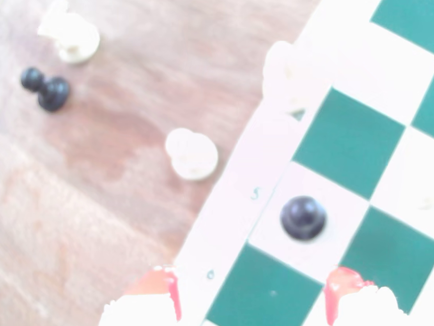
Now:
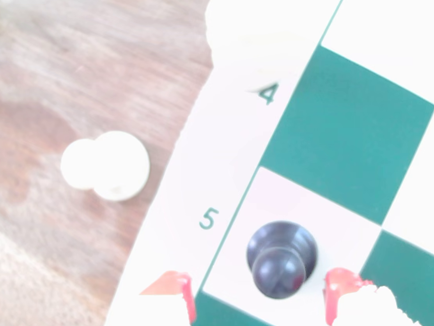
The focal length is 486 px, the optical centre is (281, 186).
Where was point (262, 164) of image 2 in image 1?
[293, 159]
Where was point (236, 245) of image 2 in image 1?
[273, 210]
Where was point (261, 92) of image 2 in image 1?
[293, 114]
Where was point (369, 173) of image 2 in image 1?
[361, 167]
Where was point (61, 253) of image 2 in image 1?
[145, 217]
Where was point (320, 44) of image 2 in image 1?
[332, 87]
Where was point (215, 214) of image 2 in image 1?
[260, 190]
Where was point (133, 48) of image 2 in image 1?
[209, 83]
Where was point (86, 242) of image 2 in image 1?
[166, 209]
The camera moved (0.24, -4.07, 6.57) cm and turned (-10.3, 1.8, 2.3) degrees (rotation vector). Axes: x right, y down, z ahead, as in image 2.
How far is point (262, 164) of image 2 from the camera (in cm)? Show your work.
In image 1: (293, 159)
Lens distortion: small
Without the rotation = (293, 159) rotated by (10.3, -1.8, -2.3) degrees = (275, 69)
Shift in y = 69 - 164 = -95 px
Pixels from centre = 69 - 186 = -117 px
Depth = (focal length * move down - pixels from centre * move ahead) / shift = (486 * (-4.07) - (-117) * 6.57) / (-95) = (-1978.02 - (-768.69)) / (-95) = -1209.33 / (-95) = 12.7 cm
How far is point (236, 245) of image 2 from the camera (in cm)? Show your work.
In image 1: (273, 210)
Lens distortion: small
Without the rotation = (273, 210) rotated by (10.3, -1.8, -2.3) degrees = (257, 123)
Shift in y = 123 - 245 = -122 px
Pixels from centre = 123 - 186 = -63 px
Depth = (focal length * move down - pixels from centre * move ahead) / shift = (486 * (-4.07) - (-63) * 6.57) / (-122) = (-1978.02 - (-413.91)) / (-122) = -1564.11 / (-122) = 12.8 cm
